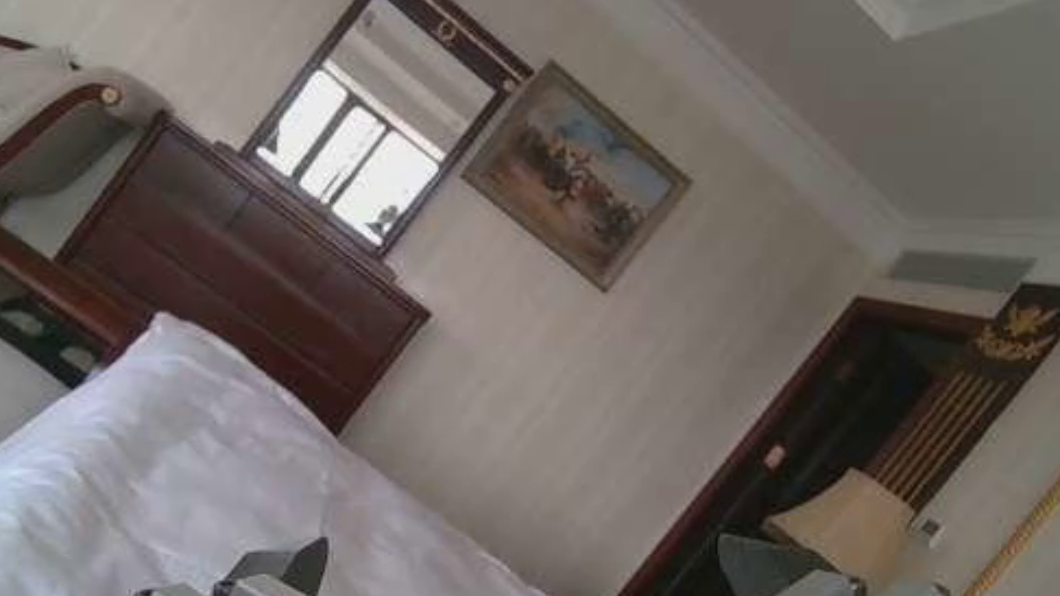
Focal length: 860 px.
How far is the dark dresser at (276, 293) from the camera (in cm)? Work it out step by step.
True size ≈ 113.2 cm
Opposite edges: (111, 181), (385, 368)
Size in the image = √((385 − 111)² + (368 − 181)²) = 332 px
Distance from the camera = focal length × true size ÷ size in the image = 860 × 113.2 ÷ 332 = 293.2 cm
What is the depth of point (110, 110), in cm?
261.9
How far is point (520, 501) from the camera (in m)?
3.839
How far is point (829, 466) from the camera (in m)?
3.790
